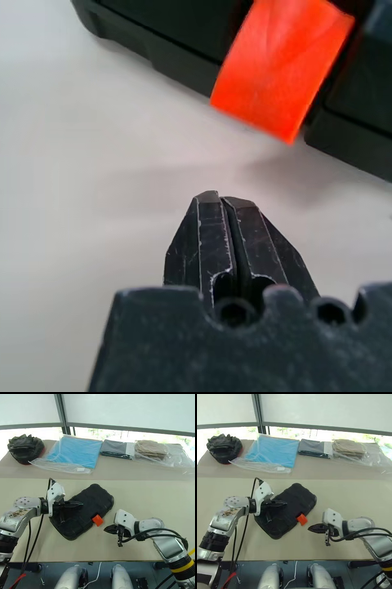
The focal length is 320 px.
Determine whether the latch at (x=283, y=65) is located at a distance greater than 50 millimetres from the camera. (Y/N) Y
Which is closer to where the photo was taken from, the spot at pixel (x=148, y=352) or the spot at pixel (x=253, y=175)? The spot at pixel (x=148, y=352), by the look of it.
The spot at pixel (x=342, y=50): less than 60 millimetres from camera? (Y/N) N
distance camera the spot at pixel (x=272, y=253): Its depth is about 67 millimetres.
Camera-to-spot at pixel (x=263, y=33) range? Roughly 83 millimetres from the viewpoint.
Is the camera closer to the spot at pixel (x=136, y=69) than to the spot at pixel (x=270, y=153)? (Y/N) N
